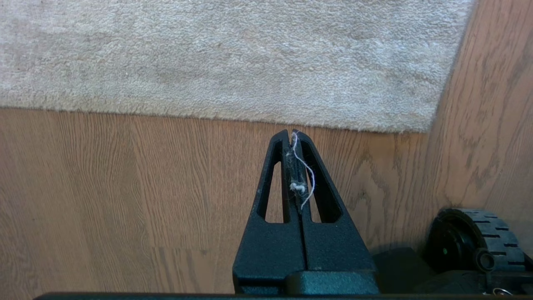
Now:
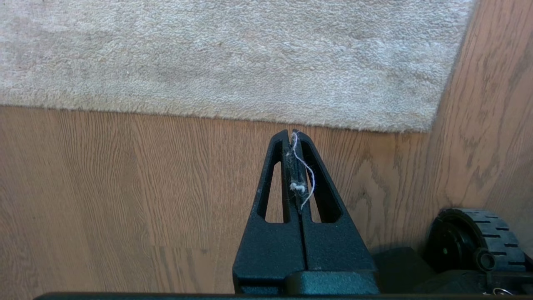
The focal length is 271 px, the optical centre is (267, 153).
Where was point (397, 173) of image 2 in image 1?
[396, 173]
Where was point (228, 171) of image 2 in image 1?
[227, 171]
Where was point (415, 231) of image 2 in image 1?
[415, 231]
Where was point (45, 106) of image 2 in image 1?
[44, 108]
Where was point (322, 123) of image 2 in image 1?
[321, 124]
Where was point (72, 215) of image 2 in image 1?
[72, 216]
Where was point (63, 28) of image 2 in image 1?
[62, 30]
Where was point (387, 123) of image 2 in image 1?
[387, 123]
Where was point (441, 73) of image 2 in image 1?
[440, 73]
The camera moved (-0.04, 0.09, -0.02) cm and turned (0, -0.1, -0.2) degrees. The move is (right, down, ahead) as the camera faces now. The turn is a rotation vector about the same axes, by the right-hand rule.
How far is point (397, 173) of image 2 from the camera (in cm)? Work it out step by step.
Match in image 1: (396, 173)
Lens distortion: small
Corrected for the turn = (396, 173) rotated by (0, 0.1, 0.2) degrees = (397, 173)
Shift in x = 397 - 397 = 0 px, too small to triangulate
Estimated depth: about 47.2 cm
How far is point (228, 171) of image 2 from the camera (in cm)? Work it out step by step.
Match in image 1: (227, 171)
Lens distortion: small
Corrected for the turn = (227, 171) rotated by (0, 0.1, 0.2) degrees = (227, 171)
Shift in x = 227 - 228 = -1 px, too small to triangulate
Estimated depth: about 47.6 cm
